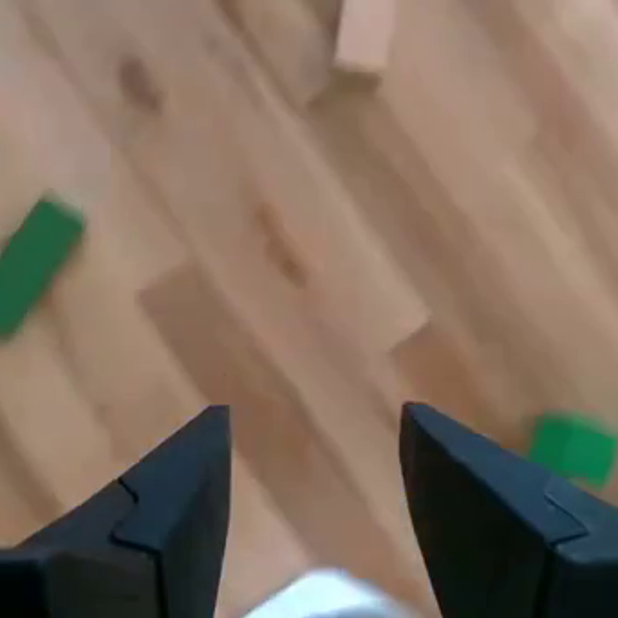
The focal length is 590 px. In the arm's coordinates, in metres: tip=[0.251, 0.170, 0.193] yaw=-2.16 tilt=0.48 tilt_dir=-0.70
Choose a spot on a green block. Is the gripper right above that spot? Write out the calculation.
Green block: pixel (15, 282)
Going straight down, the gripper lands at: (261, 408)
Offset right in the image ≈ -0.128 m
Offset up in the image ≈ 0.064 m
Image right, in the arm's axes = (cos(yaw), sin(yaw)) = (cos(-2.16), sin(-2.16)) = (-0.556, -0.831)
Image up, in the arm's axes = (-sin(yaw), cos(yaw)) = (0.831, -0.556)
Move = offset right × image right + offset up × image up = -0.128 × (-0.556, -0.831) + 0.064 × (0.831, -0.556) = (0.124, 0.071) m
Goal = tip + move = (0.251, 0.170) + (0.124, 0.071) = (0.375, 0.241) m
Distance to move = √(0.124² + 0.071²) = 0.143 m
Lined up (within 0.02 m)? 0.143 ≥ 0.02, so no
